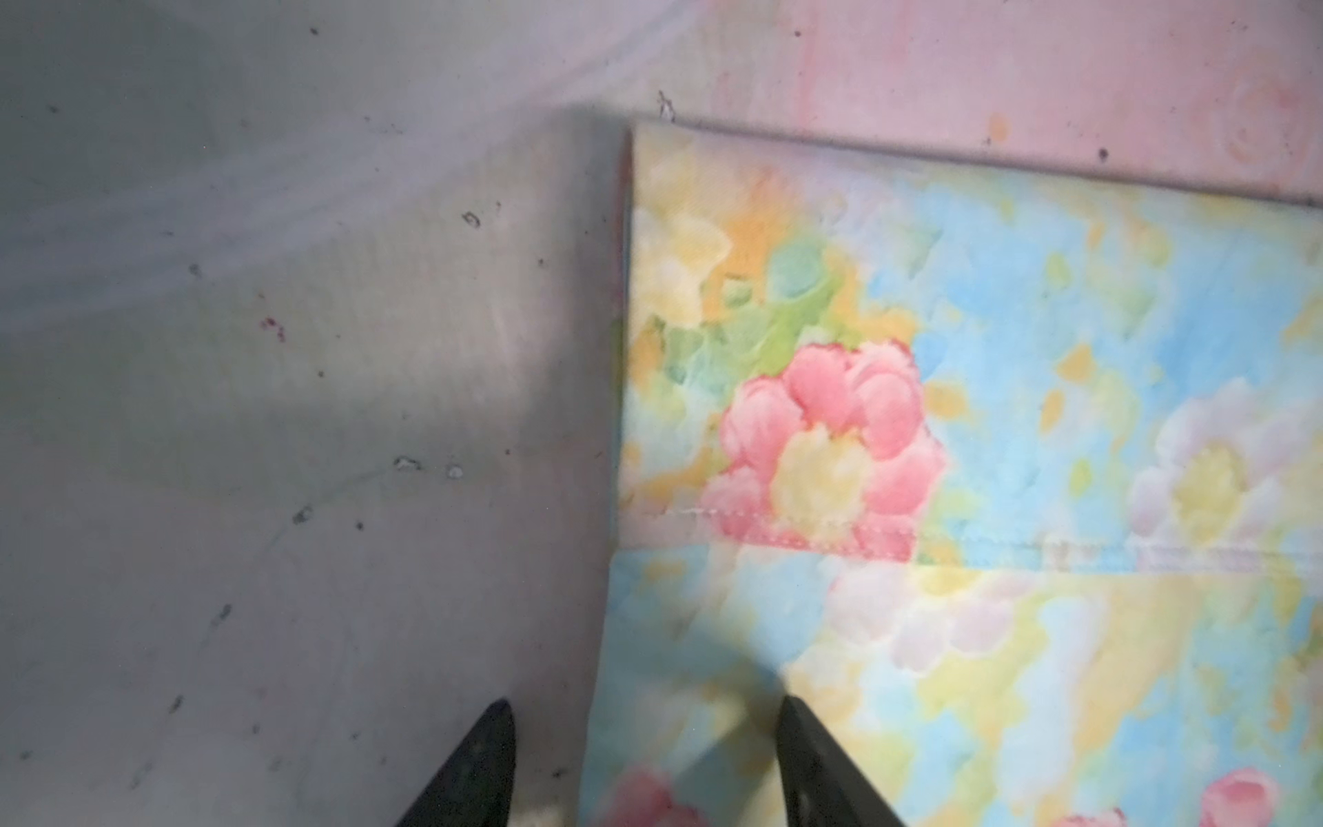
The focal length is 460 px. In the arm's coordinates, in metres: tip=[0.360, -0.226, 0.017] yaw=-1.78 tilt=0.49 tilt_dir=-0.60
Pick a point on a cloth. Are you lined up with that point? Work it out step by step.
Cloth: at (971, 515)
Spot straight below the gripper: (642, 714)
Error right in the picture ≈ 0.063 m
Error up in the picture ≈ 0.038 m
Picture right, in the arm's axes = (cos(yaw), sin(yaw)) = (cos(-1.78), sin(-1.78)) = (-0.208, -0.978)
Picture up, in the arm's axes = (-sin(yaw), cos(yaw)) = (0.978, -0.208)
Move = error right × picture right + error up × picture up = 0.063 × (-0.208, -0.978) + 0.038 × (0.978, -0.208) = (0.024, -0.070) m
New position = tip + move = (0.360, -0.226) + (0.024, -0.070) = (0.384, -0.296) m
Length of the move = √(0.024² + (-0.070)²) = 0.074 m
Lined up (within 0.02 m)? 0.074 ≥ 0.02, so no
